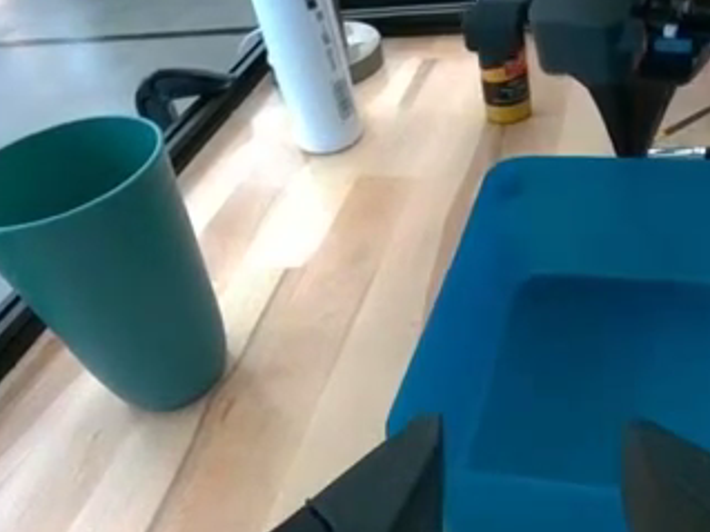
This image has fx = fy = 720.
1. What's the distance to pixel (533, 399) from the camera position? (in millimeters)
317 mm
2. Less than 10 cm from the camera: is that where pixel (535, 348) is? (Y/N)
N
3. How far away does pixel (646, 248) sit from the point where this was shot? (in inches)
13.6 in
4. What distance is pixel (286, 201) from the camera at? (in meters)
0.496 m
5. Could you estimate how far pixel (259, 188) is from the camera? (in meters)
0.516 m
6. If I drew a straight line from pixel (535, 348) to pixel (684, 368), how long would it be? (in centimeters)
7.0 cm
